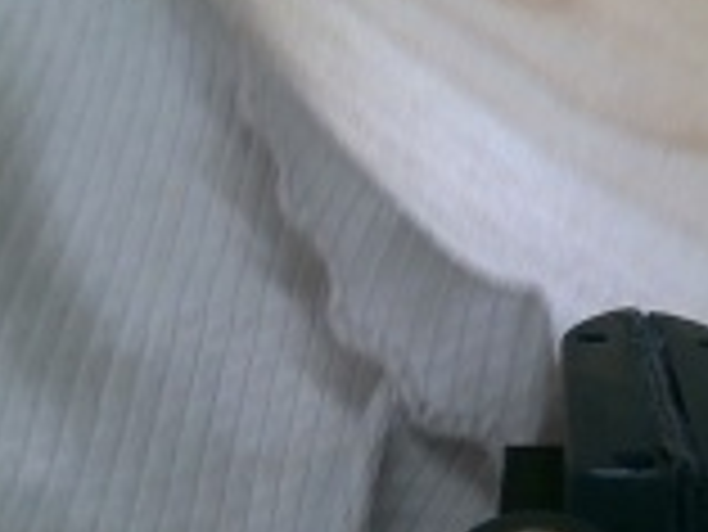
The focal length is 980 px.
I'm trying to tell which is farther from the camera, the surface at x=160, y=389 or the surface at x=344, y=2. Answer in a sentence.
The surface at x=344, y=2, it's more distant.
I need to know which of the surface at x=520, y=173 and the surface at x=597, y=502 is farther from the camera. Answer in a sentence.
The surface at x=520, y=173 is more distant.
depth of the surface at x=629, y=74
Tell me briefly.
0.137 m or so.
